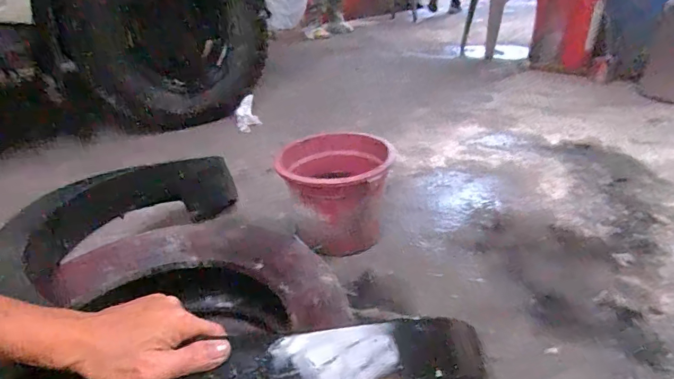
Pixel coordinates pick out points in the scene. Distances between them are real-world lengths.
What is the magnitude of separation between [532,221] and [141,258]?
3.066 feet

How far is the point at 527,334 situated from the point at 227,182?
2.769ft

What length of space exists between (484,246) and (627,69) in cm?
205.5

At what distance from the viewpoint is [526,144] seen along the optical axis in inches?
61.83

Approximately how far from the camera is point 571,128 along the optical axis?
172.0cm

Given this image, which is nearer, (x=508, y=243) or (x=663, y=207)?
(x=508, y=243)

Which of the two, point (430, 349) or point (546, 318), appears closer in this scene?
point (430, 349)

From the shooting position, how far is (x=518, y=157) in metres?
1.471

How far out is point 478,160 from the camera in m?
1.473

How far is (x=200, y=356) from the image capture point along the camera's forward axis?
0.355 m

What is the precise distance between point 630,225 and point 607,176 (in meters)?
0.283

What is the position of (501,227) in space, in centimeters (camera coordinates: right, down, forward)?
(42.4, 9.9, 107.6)

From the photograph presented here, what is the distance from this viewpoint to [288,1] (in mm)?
2207

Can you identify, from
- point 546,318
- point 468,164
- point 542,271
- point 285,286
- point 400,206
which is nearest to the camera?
point 285,286

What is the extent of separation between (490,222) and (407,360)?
0.823 meters

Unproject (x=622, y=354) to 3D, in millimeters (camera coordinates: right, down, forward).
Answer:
(490, 282, 717)

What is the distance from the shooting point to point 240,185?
133.6 centimetres

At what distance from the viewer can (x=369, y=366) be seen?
0.350m

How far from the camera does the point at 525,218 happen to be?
3.674 ft

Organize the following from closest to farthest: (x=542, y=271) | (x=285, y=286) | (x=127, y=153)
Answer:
(x=285, y=286) < (x=542, y=271) < (x=127, y=153)

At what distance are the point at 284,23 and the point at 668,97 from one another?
212.8 centimetres

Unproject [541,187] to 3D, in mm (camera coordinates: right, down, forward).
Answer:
(623, -7, 1274)

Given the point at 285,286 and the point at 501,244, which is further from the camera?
the point at 501,244
